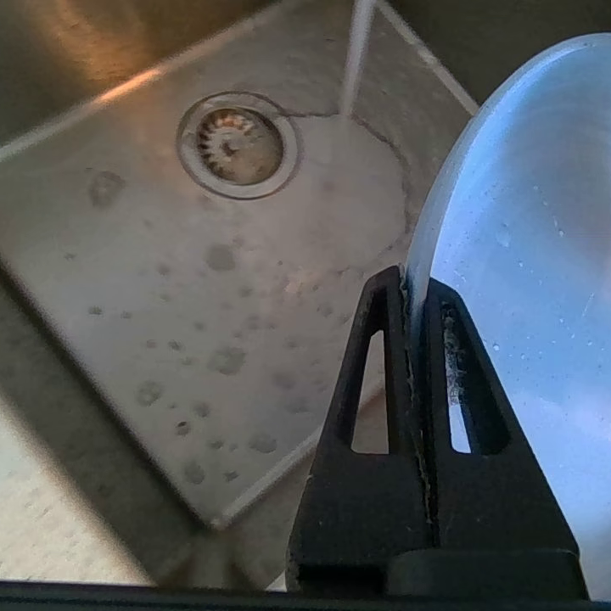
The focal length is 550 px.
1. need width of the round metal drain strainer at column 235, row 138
~11.3 centimeters.
